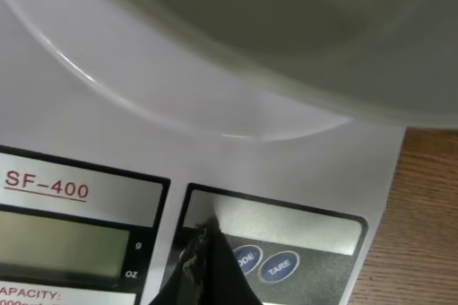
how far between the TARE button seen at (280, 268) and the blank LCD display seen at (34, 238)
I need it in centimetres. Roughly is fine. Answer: approx. 8 cm
